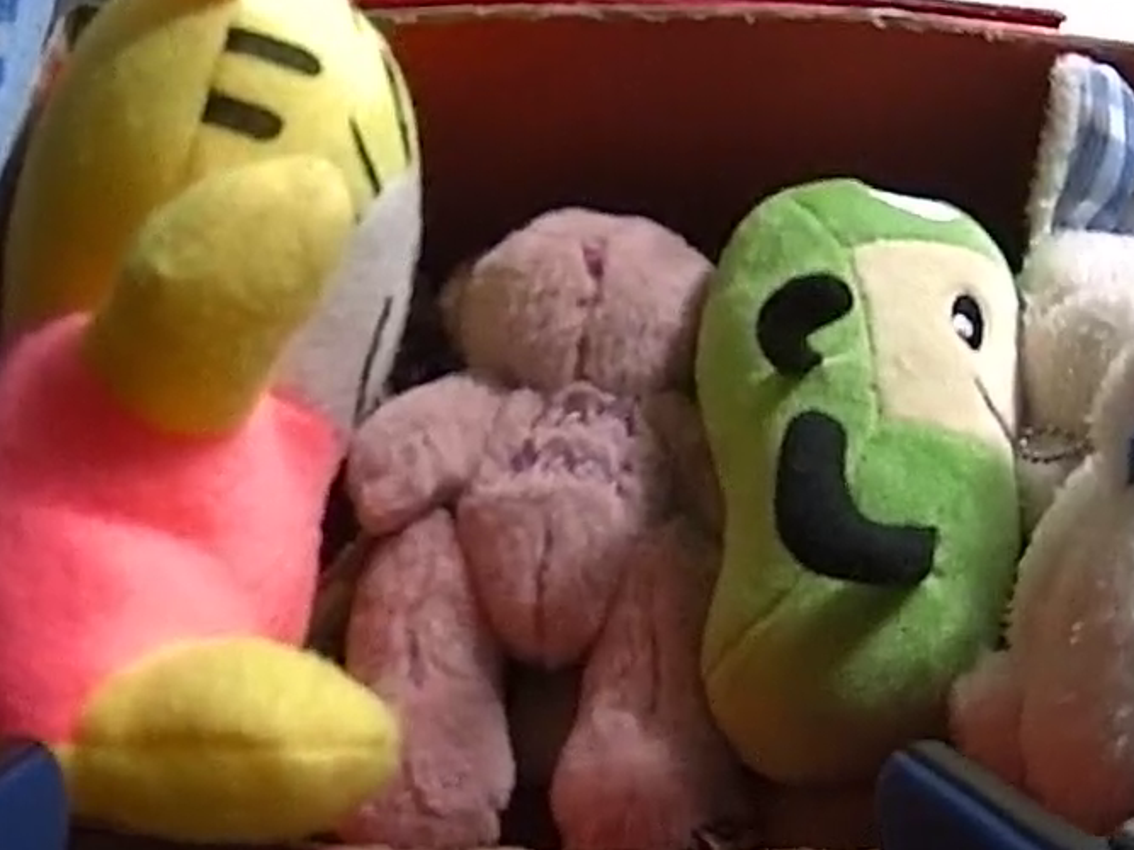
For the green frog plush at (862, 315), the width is 6 cm.
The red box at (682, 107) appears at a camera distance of 29 cm.
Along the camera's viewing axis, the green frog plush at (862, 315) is 24 cm out.
